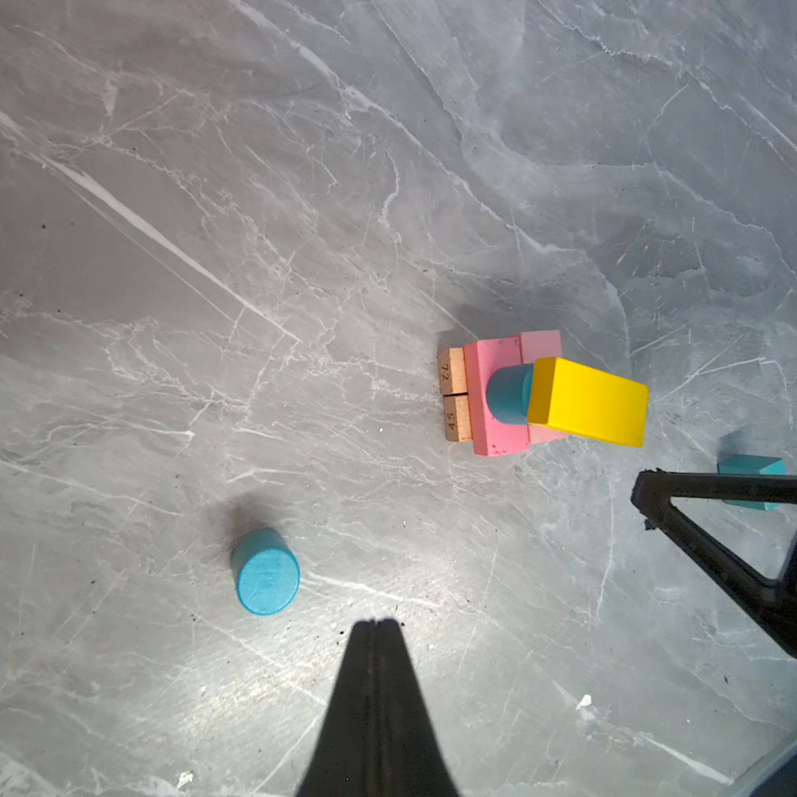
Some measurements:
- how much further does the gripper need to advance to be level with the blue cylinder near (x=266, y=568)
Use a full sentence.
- The gripper's remaining advance to be level with the blue cylinder near (x=266, y=568) is 8.5 cm.
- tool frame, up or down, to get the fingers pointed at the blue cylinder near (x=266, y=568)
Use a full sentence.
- To aim directly at the blue cylinder near (x=266, y=568), the end effector must shift, in its own frame, down.
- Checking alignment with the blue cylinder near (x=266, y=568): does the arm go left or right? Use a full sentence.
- Relative to the end effector, the blue cylinder near (x=266, y=568) falls on the left.
